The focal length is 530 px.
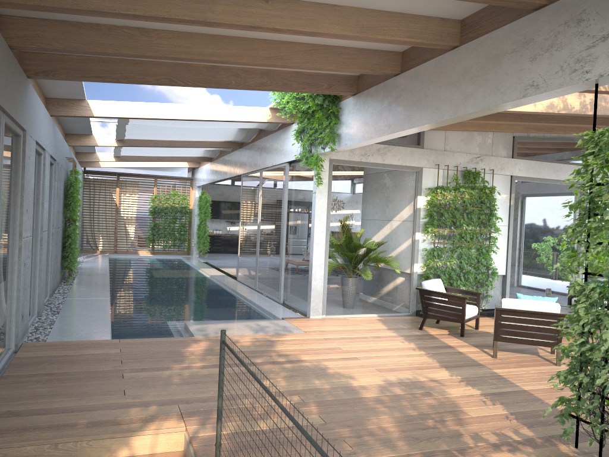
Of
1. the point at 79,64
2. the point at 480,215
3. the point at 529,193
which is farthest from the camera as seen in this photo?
the point at 529,193

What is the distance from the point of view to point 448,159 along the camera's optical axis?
31.3 ft

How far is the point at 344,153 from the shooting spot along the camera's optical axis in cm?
883

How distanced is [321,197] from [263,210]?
3.14 m

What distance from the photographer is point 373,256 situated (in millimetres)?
9150

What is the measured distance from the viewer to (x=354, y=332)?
776cm

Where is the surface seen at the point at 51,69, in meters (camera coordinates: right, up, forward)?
(-2.90, 1.82, 6.05)

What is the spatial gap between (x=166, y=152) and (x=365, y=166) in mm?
8870

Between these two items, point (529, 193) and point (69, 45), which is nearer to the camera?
point (69, 45)

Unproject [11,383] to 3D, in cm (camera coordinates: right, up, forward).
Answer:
(-267, -141, 481)

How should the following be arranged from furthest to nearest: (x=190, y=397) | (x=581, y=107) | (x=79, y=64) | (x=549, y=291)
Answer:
(x=549, y=291) > (x=581, y=107) > (x=79, y=64) > (x=190, y=397)

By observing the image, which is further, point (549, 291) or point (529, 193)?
point (529, 193)

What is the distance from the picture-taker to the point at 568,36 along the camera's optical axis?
396cm

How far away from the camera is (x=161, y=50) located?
17.5ft

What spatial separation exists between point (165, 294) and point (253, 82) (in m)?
5.77

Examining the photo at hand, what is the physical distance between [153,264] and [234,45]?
12937 millimetres

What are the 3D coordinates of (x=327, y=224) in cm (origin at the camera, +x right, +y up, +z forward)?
(39, 6, 878)

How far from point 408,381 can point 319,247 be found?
11.8 ft

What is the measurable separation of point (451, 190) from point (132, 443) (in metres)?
7.13

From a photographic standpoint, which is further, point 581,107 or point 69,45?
point 581,107

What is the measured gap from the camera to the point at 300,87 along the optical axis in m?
7.11

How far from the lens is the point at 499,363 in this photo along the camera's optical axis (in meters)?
6.34

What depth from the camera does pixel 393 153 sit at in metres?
9.16
